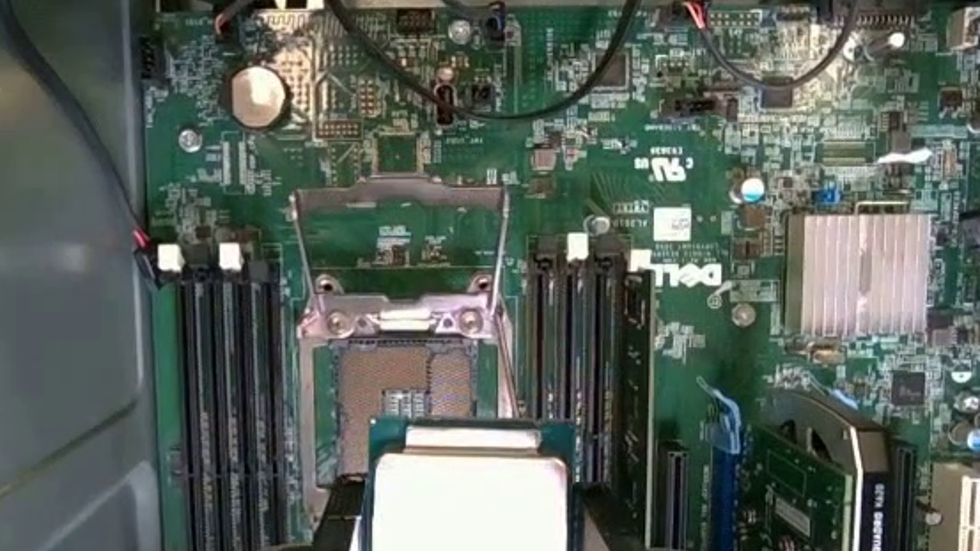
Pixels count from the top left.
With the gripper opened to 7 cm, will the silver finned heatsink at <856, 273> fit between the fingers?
yes
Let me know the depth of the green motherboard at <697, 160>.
~24.3 cm
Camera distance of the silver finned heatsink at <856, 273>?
~23.3 cm
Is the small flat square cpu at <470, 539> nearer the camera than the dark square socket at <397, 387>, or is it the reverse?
the small flat square cpu
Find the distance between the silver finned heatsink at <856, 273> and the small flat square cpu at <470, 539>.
~17.8 cm
